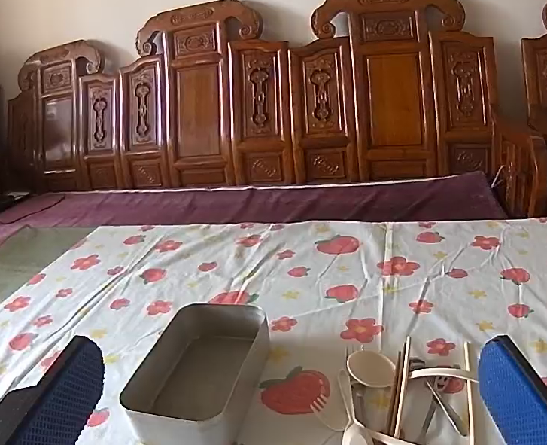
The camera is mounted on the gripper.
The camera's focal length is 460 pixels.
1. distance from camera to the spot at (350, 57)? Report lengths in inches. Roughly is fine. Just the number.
58
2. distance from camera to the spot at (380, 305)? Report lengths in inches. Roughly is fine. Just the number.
25
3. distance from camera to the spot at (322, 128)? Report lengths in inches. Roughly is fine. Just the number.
60
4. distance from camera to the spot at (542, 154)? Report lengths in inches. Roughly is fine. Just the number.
34
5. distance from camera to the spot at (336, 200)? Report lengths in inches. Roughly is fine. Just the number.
54
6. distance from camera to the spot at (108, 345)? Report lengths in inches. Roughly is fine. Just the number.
25
